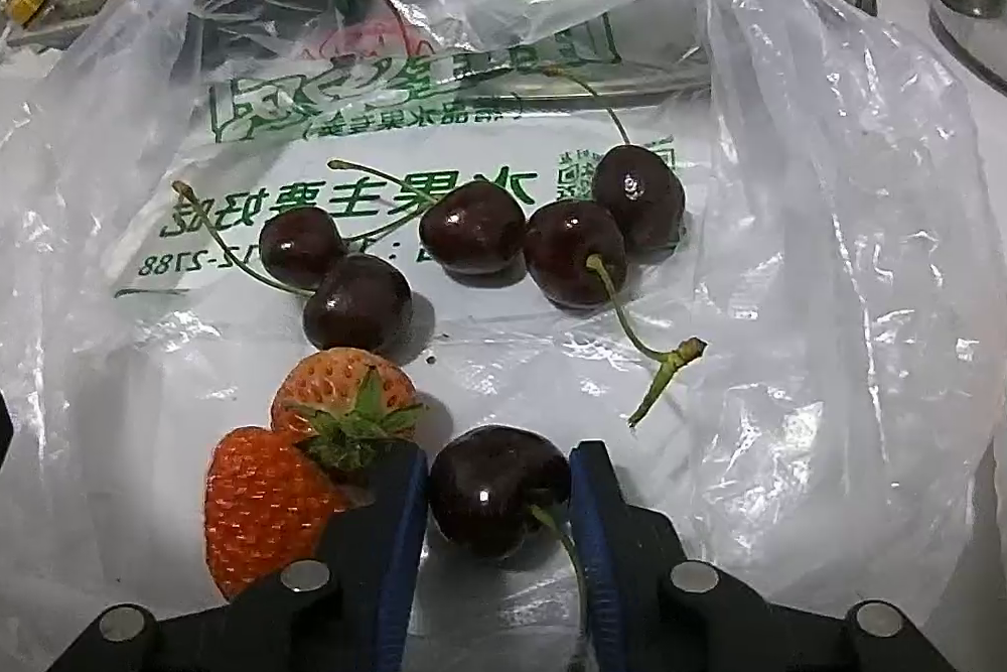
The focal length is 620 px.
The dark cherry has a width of 0.03 metres.
